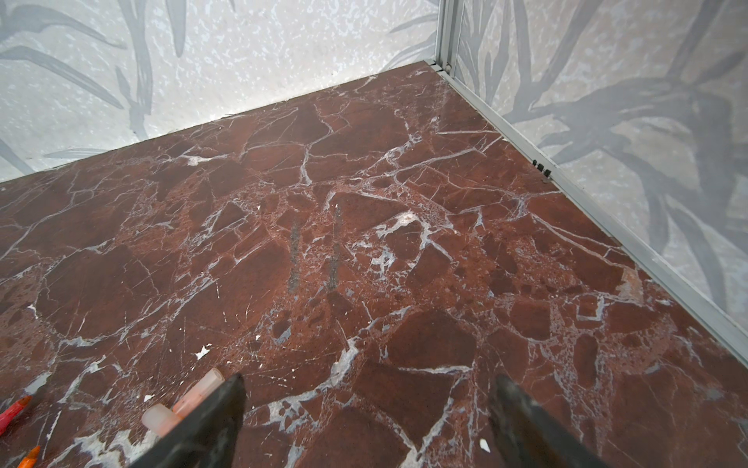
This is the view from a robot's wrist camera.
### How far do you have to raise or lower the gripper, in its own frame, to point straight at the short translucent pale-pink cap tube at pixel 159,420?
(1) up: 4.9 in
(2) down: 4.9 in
(2)

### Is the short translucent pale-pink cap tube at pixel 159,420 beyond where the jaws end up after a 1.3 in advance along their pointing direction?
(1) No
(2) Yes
(2)

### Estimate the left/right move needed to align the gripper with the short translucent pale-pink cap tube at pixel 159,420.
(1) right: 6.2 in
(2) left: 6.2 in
(2)

